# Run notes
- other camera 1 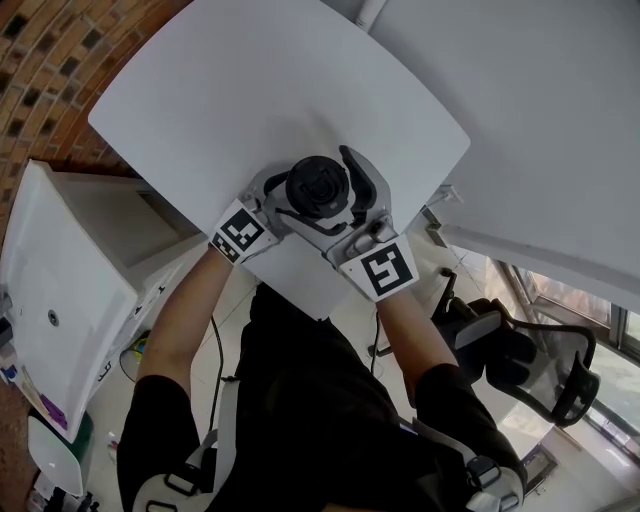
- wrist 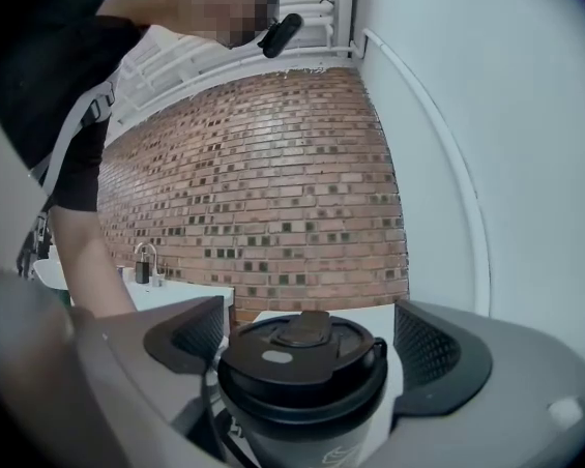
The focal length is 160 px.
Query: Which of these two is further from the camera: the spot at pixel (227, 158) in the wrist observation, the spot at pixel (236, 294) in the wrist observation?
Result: The spot at pixel (227, 158) in the wrist observation
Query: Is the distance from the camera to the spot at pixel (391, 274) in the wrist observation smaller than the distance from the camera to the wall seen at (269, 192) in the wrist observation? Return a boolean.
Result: True
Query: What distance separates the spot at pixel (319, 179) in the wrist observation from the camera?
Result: About 749 mm
